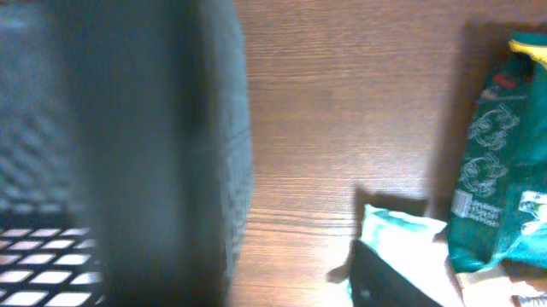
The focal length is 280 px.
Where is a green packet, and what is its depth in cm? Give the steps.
Position in the image: (498, 218)
Opposite edges: (497, 67), (497, 263)
Apparent span = 263 - 67 = 196 px
True span ≈ 18.3 cm
Distance from the camera = focal length × true span / apparent span = 280 × 18.3 / 196 = 26.1 cm
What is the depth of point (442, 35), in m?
0.275
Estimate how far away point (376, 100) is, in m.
0.292
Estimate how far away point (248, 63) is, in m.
0.301
